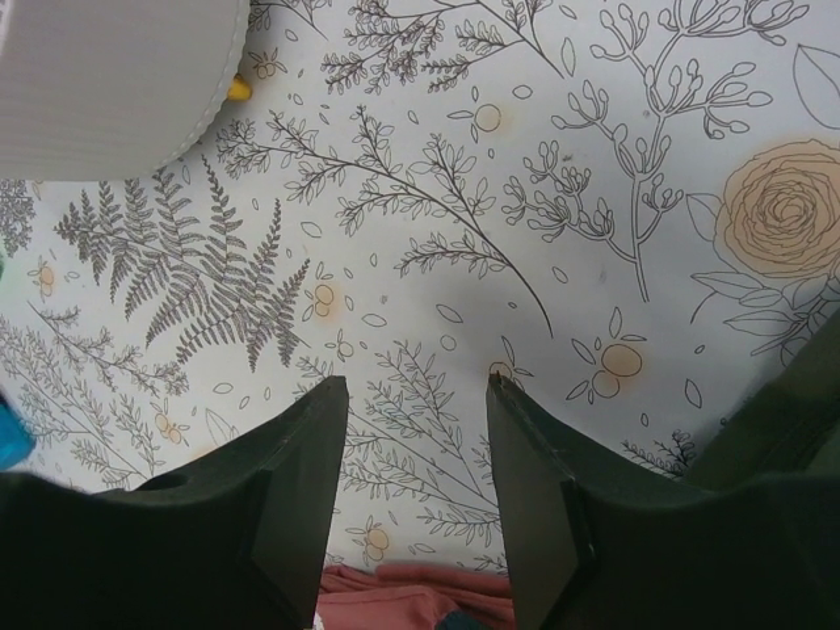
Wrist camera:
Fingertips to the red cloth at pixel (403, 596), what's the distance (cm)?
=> 10.0 cm.
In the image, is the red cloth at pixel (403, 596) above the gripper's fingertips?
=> No.
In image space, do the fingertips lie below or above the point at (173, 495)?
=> Above.
